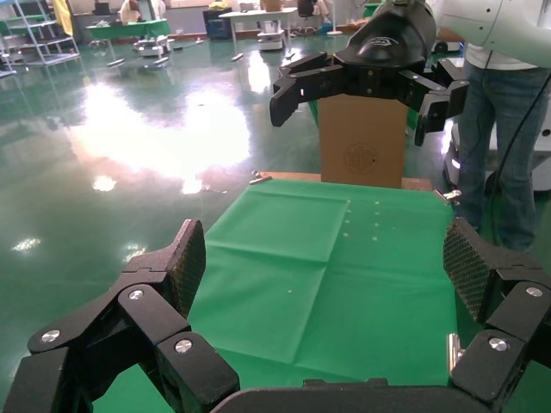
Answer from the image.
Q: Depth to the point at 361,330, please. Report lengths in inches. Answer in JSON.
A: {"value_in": 25.8}
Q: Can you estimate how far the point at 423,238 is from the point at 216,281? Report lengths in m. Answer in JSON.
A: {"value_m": 0.486}
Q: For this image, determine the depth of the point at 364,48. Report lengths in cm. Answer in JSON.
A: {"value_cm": 31.0}
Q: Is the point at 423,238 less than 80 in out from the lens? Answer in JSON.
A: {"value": true}
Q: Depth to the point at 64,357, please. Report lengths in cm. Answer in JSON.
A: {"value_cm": 8.9}
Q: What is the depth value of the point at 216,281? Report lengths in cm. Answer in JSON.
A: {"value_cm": 76.5}
